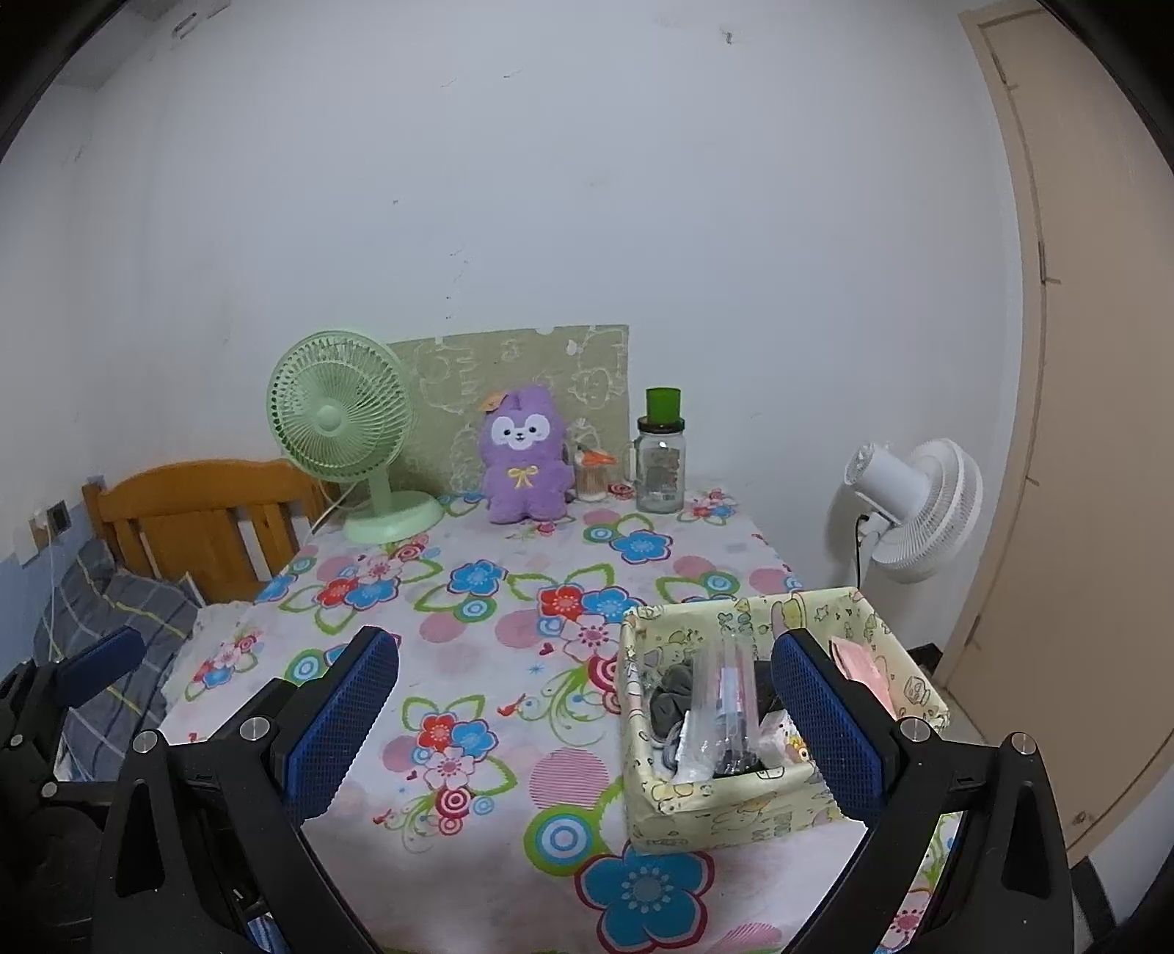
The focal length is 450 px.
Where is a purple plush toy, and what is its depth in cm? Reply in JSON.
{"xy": [527, 475], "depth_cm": 66.2}
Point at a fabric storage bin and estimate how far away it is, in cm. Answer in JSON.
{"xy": [772, 803], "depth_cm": 18.3}
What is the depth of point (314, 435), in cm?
51.7
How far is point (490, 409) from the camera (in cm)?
71.1
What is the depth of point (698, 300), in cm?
69.6
